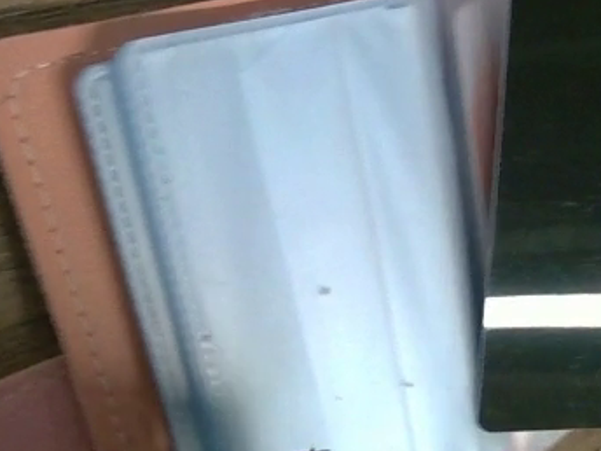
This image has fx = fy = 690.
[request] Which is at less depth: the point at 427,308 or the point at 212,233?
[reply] the point at 212,233
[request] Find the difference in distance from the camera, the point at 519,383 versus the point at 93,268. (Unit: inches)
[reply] 1.7in
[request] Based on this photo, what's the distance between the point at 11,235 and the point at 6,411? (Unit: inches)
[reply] 0.9in
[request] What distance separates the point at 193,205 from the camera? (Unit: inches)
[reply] 3.6in
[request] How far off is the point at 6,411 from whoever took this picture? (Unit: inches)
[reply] 3.4in
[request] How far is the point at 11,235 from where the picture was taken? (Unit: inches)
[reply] 3.4in
